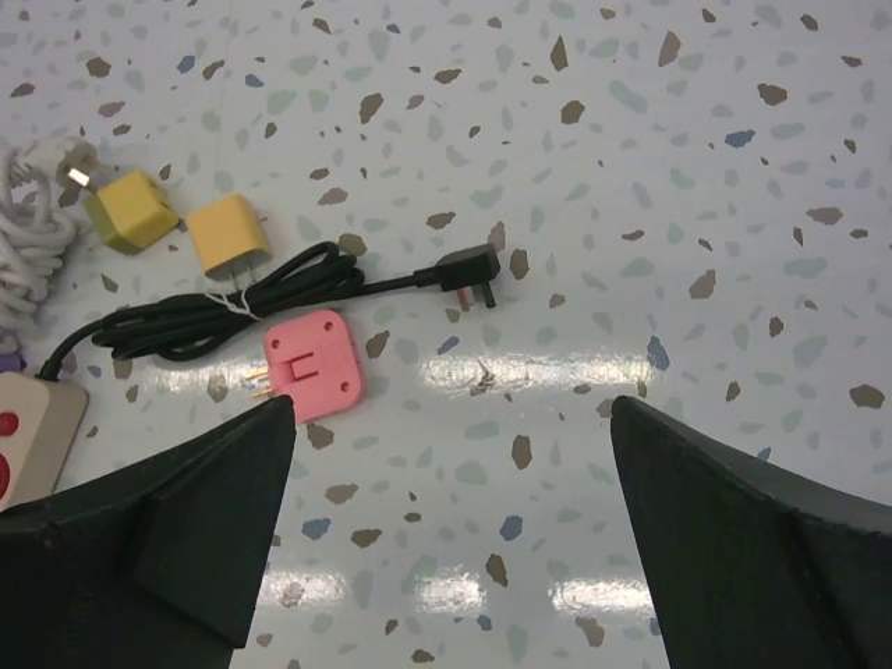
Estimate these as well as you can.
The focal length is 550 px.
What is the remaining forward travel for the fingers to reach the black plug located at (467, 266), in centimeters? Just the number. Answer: 16.0
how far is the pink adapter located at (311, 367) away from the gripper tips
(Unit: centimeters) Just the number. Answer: 21.2
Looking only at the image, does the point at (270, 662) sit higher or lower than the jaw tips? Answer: lower
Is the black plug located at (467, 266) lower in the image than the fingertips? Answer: no
